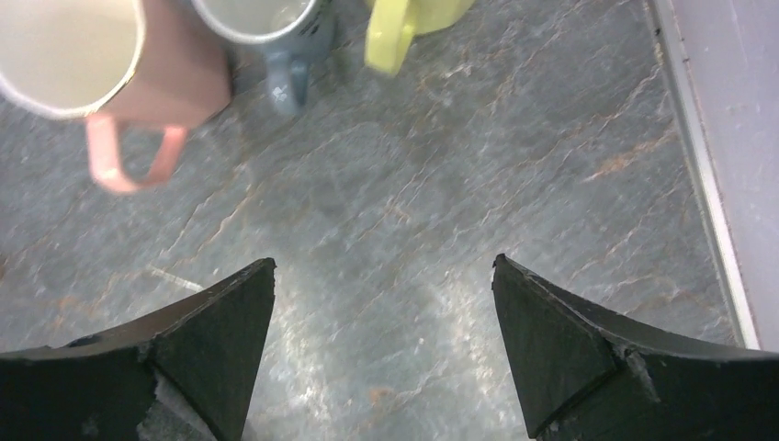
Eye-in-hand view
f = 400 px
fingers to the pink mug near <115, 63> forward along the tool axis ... 10.8 cm
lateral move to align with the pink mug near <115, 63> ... left by 13.8 cm
